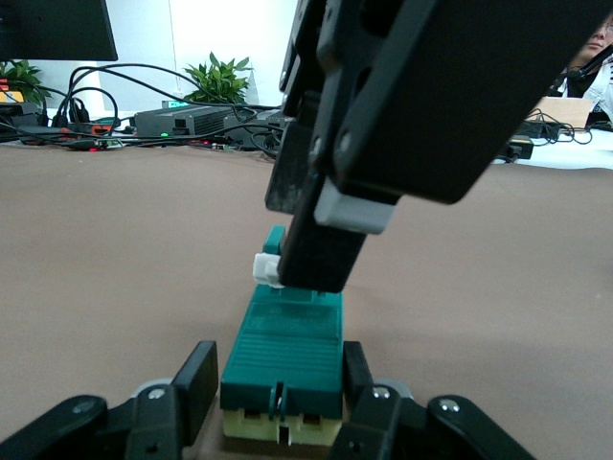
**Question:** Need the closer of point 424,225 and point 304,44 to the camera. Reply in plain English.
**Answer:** Measured from the camera, the closer of point 424,225 and point 304,44 is point 304,44.

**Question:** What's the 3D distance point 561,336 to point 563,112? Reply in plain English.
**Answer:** The segment joining point 561,336 and point 563,112 has a length of 1149 mm.

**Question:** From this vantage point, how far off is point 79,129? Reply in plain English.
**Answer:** Looking through the camera, point 79,129 is about 727 mm away.

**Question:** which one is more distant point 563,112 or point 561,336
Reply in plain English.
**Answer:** Comparing how far point 563,112 and point 561,336 are from the camera, the farther is point 563,112.

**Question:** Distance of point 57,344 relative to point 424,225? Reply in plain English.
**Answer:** Point 424,225 and point 57,344 sit about 295 mm from each other.

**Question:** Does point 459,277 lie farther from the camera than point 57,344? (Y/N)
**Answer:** Y

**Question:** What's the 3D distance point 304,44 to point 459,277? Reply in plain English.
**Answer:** From point 304,44 to point 459,277 it is 189 mm.

